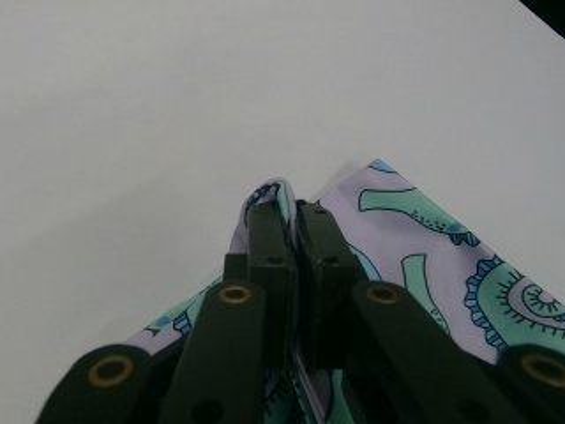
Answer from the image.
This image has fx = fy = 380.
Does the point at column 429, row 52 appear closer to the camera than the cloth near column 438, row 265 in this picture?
no
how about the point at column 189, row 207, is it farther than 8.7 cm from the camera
yes
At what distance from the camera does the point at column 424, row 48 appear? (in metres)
0.258
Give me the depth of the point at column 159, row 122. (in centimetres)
19.2
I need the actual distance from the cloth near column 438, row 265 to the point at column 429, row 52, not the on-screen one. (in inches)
6.1
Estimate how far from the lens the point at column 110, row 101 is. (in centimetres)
19.0
